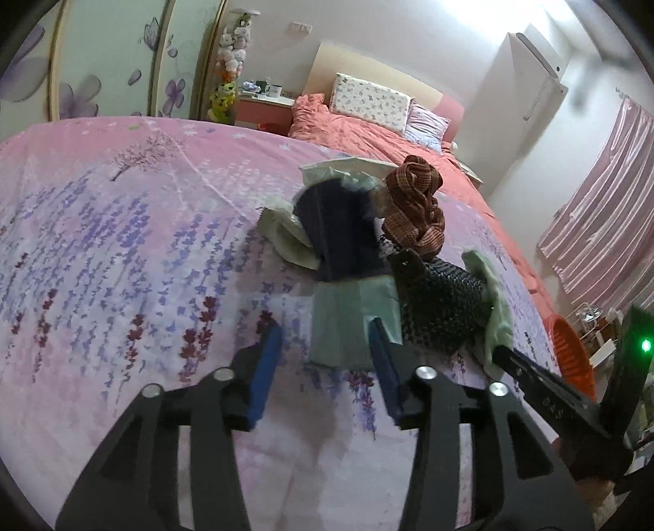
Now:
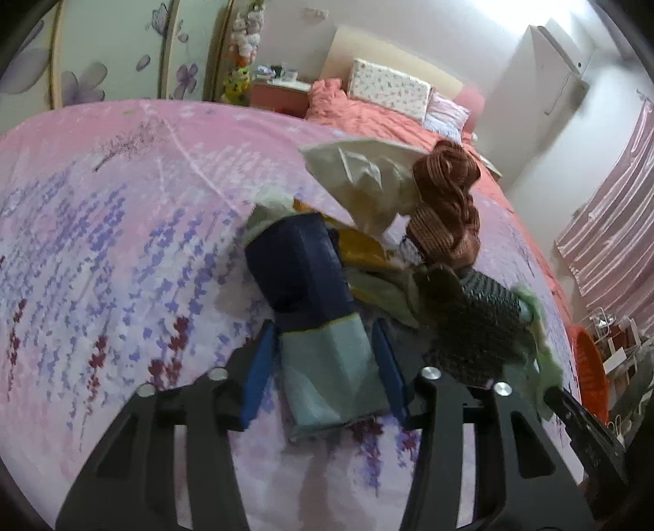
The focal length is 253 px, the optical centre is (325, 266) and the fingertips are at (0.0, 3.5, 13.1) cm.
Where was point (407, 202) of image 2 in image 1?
[382, 206]
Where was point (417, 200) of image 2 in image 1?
[390, 204]
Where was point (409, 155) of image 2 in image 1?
[383, 170]
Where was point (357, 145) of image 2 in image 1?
[343, 163]
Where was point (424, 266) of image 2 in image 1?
[396, 252]
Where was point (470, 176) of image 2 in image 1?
[433, 183]
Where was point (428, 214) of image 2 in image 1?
[398, 214]
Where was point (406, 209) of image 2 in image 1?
[382, 212]
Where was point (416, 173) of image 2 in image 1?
[389, 183]
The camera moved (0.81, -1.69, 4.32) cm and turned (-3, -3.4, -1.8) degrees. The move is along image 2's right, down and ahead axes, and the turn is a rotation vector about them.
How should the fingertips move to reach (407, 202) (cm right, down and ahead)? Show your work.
Match in image 1: (382, 206)
Lens distortion: small
With the camera's turn undone = (382, 206) rotated by (3, 3.4, 1.8) degrees = (401, 193)
Shift in y = 193 - 202 = -9 px, too small to triangulate
Depth: about 14.5 cm
Right of the camera: about 5.0 cm
Down from the camera: about -3.9 cm
Offset = (right, down, depth) - fingertips = (5.0, -3.9, 14.5) - (0.0, 3.5, 13.1) = (5.0, -7.4, 1.4) cm
Between the fingers? no
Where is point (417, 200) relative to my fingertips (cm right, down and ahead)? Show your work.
Match in image 1: (390, 204)
Lens distortion: small
With the camera's turn undone = (390, 204) rotated by (3, 3.4, 1.8) degrees = (410, 191)
Shift in y = 191 - 200 = -9 px, too small to triangulate
Depth: about 14.3 cm
Right of the camera: about 5.6 cm
Down from the camera: about -4.1 cm
Offset = (right, down, depth) - fingertips = (5.6, -4.1, 14.3) - (0.0, 3.5, 13.1) = (5.6, -7.6, 1.2) cm
Between the fingers? no
